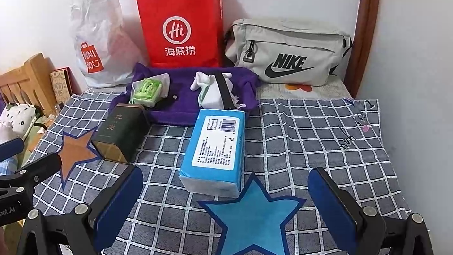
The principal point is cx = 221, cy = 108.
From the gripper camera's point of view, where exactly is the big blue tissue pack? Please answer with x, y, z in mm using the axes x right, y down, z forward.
[-21, 85, 286]
